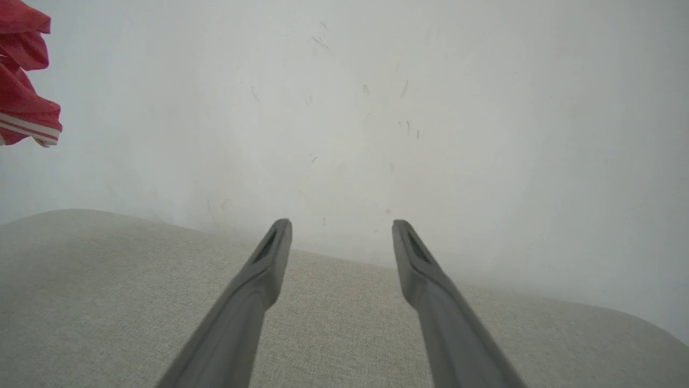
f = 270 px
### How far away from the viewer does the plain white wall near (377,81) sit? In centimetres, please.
Approx. 43.2 cm

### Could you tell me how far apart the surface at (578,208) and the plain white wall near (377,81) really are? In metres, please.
Approx. 0.399 m

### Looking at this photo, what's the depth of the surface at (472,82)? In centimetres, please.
Approx. 40.4 cm

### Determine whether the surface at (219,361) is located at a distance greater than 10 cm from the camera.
No

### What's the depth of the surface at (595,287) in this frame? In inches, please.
Approx. 18.7 in

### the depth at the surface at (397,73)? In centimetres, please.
Approx. 42.2 cm

